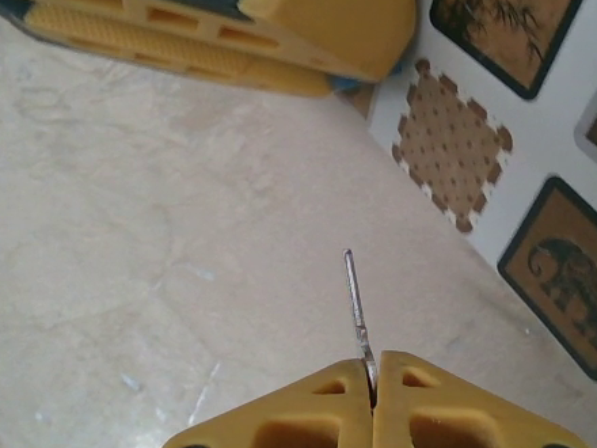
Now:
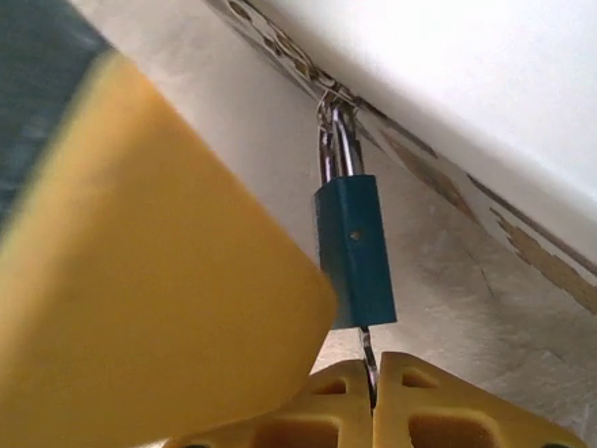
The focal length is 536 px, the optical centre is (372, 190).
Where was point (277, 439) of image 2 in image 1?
on the gripper
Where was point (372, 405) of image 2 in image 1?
on the gripper
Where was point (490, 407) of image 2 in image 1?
on the gripper
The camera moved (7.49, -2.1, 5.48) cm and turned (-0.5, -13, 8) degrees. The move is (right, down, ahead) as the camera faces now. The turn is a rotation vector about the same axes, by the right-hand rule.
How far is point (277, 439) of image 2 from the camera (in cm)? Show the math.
Match in image 1: it moves with the camera, so can't triangulate
Depth ≈ 7.3 cm
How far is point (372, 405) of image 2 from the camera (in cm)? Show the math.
Match in image 1: it moves with the camera, so can't triangulate
Depth ≈ 7.5 cm
